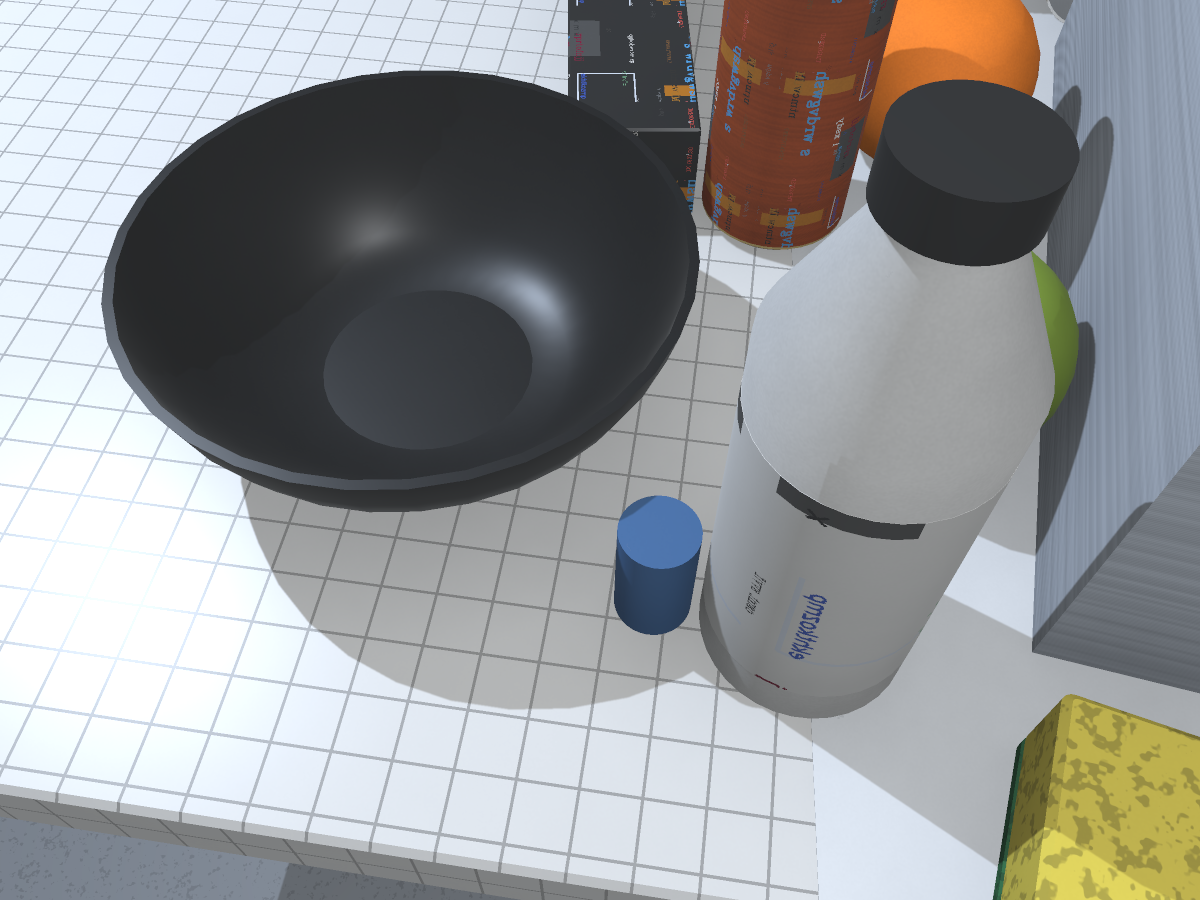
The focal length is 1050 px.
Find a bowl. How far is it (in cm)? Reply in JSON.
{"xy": [402, 288], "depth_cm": 36.7}
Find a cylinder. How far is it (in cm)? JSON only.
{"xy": [656, 564], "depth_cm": 26.6}
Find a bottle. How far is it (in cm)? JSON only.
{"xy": [886, 402], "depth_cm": 18.3}
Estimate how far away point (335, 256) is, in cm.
36.5
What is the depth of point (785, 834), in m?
0.265
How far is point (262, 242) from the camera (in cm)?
35.1
